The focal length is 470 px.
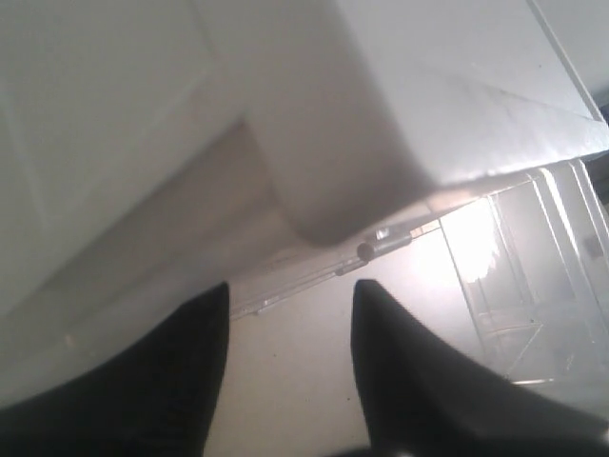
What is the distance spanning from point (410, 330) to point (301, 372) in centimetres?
28.5

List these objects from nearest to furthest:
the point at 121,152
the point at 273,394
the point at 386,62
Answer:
the point at 386,62
the point at 121,152
the point at 273,394

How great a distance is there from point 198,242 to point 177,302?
0.112ft

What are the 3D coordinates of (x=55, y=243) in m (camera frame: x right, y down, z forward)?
(-0.056, 0.008, 0.106)

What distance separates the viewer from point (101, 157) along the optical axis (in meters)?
0.092

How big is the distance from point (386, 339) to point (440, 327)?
470 millimetres

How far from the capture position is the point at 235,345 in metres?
0.324

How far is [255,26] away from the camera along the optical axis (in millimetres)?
64

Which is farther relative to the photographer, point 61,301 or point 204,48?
point 61,301

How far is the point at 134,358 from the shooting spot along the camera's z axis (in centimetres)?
7.7

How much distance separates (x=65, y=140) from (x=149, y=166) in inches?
1.22

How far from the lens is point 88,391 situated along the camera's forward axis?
0.064 m

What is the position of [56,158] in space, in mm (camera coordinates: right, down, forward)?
(-54, -11, 104)

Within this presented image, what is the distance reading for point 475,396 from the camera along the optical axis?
66 millimetres

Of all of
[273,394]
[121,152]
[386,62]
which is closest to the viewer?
[386,62]

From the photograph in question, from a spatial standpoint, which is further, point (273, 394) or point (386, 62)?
point (273, 394)

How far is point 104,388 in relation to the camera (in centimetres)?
6.5

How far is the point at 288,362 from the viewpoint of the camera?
0.353 metres

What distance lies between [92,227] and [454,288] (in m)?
0.557

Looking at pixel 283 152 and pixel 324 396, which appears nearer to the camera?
pixel 283 152

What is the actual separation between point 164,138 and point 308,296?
1.102ft

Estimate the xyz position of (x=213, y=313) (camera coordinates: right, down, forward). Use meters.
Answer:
(-0.018, 0.022, 0.096)

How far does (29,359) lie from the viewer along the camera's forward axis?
13.6 centimetres
